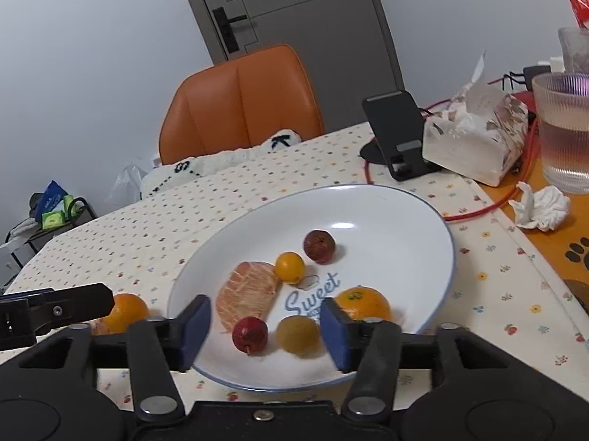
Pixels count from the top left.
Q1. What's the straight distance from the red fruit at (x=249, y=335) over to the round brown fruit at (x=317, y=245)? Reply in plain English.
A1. The round brown fruit at (x=317, y=245) lies at a distance from the red fruit at (x=249, y=335) of about 96 millimetres.

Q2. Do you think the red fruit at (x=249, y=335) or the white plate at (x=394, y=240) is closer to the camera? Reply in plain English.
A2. Depth-wise, of the red fruit at (x=249, y=335) and the white plate at (x=394, y=240), the nearer is the red fruit.

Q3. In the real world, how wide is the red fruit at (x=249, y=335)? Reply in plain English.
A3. Edge to edge, the red fruit at (x=249, y=335) spans 22 millimetres.

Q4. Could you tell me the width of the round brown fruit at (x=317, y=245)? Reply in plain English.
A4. A gripper closing on the round brown fruit at (x=317, y=245) needs an opening of about 26 millimetres.

